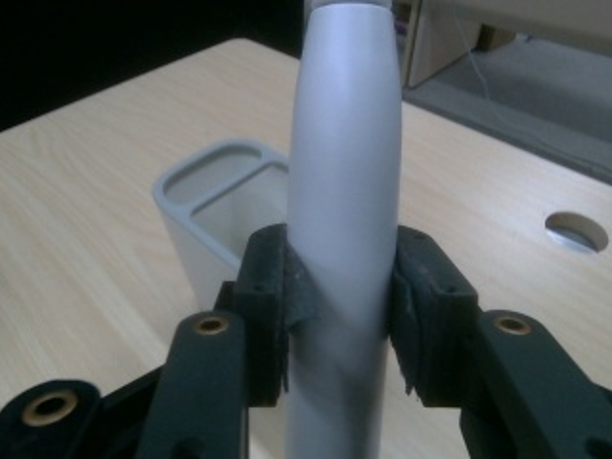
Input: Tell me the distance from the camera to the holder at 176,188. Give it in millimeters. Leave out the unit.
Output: 247
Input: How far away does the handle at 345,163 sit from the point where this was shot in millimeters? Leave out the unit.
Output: 83
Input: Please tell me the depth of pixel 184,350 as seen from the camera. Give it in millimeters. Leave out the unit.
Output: 63
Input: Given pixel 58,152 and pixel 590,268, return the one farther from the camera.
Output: pixel 58,152
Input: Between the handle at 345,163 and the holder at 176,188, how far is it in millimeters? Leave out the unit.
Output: 184
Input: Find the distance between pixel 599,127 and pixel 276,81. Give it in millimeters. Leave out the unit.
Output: 1746
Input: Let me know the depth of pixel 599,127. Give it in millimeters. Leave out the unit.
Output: 1731
